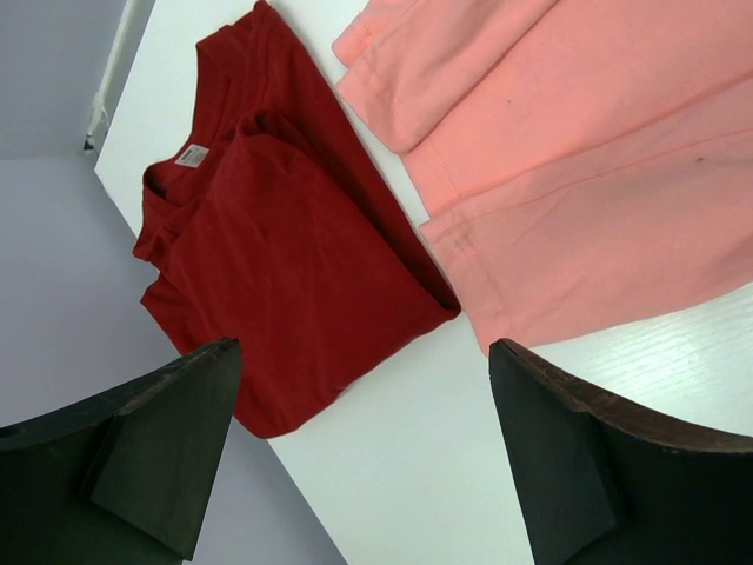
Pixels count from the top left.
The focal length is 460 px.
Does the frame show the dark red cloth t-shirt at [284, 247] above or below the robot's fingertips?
above
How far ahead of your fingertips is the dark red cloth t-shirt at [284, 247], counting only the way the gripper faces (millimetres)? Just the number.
159
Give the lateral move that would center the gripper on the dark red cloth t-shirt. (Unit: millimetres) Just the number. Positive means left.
65
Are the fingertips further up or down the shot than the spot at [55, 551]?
up
